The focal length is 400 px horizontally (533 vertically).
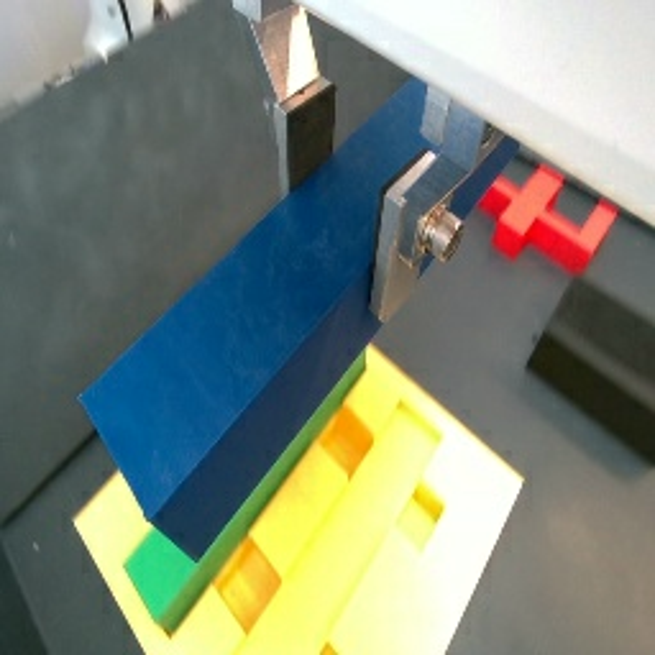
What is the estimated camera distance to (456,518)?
278mm

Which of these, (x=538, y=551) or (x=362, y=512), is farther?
(x=538, y=551)

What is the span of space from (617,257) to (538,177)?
11.1cm

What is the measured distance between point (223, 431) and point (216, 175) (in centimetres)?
35.4

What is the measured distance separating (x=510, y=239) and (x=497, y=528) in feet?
0.875

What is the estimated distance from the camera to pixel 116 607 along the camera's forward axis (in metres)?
0.305

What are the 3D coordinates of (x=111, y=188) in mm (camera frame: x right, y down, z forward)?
(-195, -100, 372)

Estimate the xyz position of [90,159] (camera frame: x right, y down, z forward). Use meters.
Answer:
(-0.209, -0.117, 0.363)

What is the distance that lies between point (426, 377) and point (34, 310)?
356 mm

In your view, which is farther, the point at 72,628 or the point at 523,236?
the point at 523,236

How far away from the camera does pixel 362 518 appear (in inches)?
11.25

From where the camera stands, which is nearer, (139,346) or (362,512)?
(139,346)

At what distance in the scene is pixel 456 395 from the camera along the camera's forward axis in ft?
1.255

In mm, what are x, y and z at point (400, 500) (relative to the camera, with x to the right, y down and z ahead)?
(59, 93, 291)

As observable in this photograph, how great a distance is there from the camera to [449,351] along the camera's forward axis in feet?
1.329

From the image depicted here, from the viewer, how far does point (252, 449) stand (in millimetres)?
133

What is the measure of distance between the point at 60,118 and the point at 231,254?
30.6 centimetres

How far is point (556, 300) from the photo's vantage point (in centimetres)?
43.0

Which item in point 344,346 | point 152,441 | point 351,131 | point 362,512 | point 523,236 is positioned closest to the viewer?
point 152,441

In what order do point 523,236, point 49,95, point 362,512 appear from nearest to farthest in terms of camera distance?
point 362,512 → point 49,95 → point 523,236

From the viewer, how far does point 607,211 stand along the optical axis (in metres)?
0.449

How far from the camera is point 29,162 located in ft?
1.109

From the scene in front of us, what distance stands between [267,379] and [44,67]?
811 millimetres
